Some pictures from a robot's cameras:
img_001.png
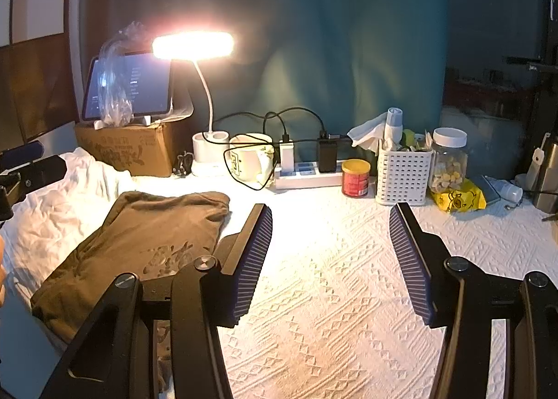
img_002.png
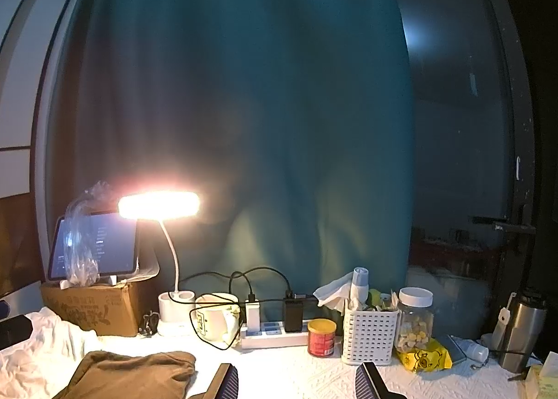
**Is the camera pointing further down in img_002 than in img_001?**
no

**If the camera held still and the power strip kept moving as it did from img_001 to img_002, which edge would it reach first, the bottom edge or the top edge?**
the bottom edge

